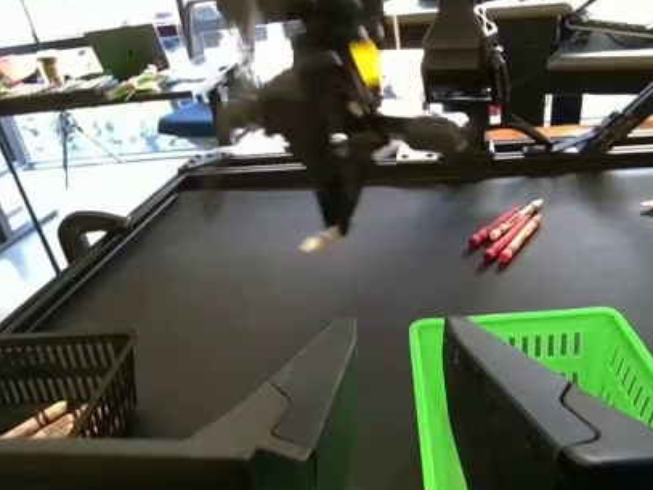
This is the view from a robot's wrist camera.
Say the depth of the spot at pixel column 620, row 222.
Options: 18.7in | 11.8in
18.7in
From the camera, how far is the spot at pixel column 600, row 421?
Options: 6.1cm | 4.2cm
6.1cm
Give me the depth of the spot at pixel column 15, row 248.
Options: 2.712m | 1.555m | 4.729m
2.712m
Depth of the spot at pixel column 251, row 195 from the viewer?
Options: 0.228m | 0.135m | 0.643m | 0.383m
0.643m
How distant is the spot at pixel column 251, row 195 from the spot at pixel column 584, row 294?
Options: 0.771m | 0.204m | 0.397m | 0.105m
0.397m
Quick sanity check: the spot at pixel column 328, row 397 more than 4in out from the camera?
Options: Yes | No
No
